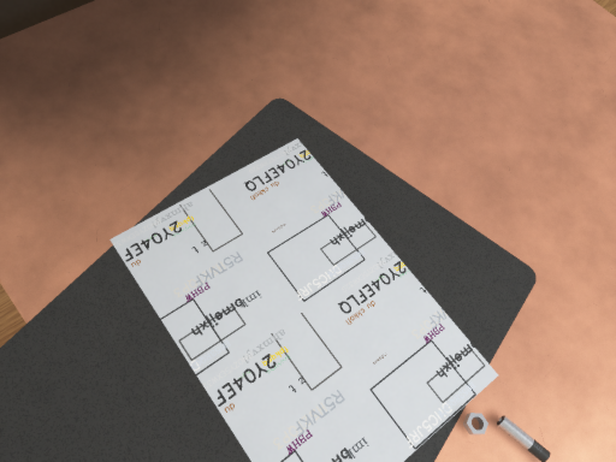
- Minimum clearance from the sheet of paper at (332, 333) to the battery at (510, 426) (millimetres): 24
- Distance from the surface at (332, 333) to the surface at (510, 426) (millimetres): 162
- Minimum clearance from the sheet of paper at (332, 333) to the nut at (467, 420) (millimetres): 6
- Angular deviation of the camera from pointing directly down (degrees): 27
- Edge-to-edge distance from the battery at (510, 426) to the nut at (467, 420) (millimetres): 10
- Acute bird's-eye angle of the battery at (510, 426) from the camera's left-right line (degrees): 40
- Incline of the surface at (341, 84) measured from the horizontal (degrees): 0
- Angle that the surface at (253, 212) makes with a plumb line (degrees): 90
